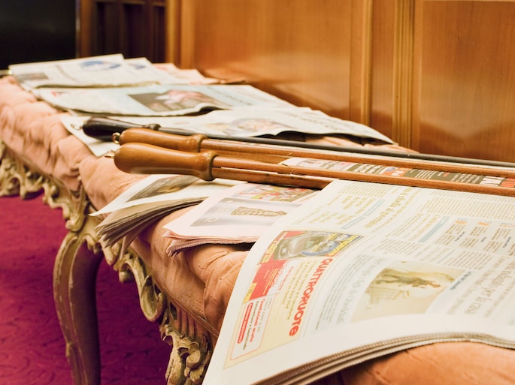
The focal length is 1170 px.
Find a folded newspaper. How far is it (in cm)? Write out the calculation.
Position in the image: (94, 72)
Edges: (11, 73), (192, 75)
Apparent size = √((192 - 11)² + (75 - 73)²) = 181 px
Physical size ≈ 34.9 cm
Distance = focal length · physical size / apparent size = 1170 · 34.9 / 181 = 225.6 cm
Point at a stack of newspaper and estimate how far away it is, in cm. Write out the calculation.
Position in the image: (150, 204)
Edges: (95, 230), (236, 181)
Apparent size = √((236 - 95)² + (230 - 181)²) = 149 px
Physical size ≈ 17.8 cm
Distance = focal length · physical size / apparent size = 1170 · 17.8 / 149 = 139.8 cm
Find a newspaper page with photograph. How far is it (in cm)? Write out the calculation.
Position in the image: (156, 100)
Edges: (39, 97), (287, 102)
Apparent size = √((287 - 39)² + (102 - 97)²) = 248 px
Physical size ≈ 42.0 cm
Distance = focal length · physical size / apparent size = 1170 · 42.0 / 248 = 198.1 cm
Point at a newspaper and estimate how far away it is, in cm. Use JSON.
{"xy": [491, 181], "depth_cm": 136.6}
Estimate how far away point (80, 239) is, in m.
1.663
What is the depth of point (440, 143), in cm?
172.3
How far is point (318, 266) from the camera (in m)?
1.142
